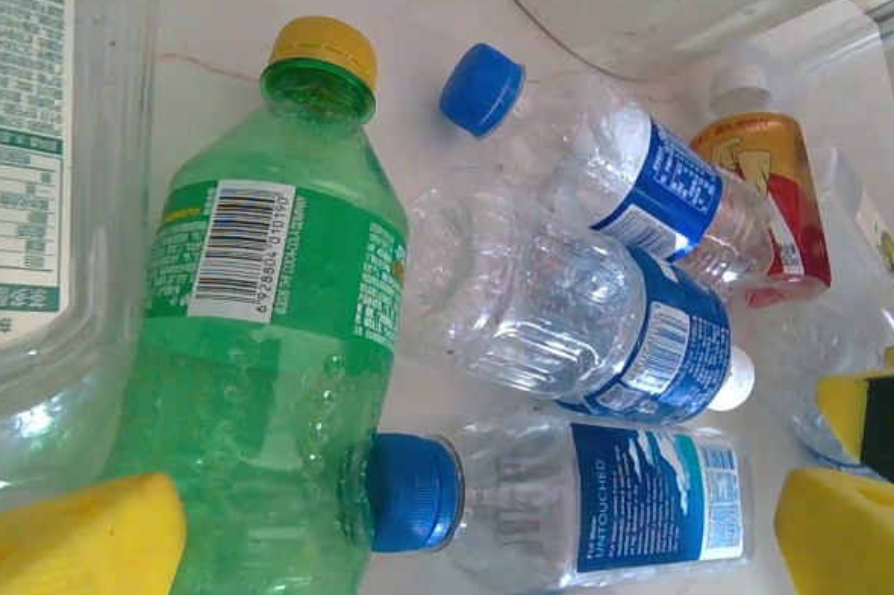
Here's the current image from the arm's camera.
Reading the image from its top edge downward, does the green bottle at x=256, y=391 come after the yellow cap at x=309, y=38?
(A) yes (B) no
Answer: A
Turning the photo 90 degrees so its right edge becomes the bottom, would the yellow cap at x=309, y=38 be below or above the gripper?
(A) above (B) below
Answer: A
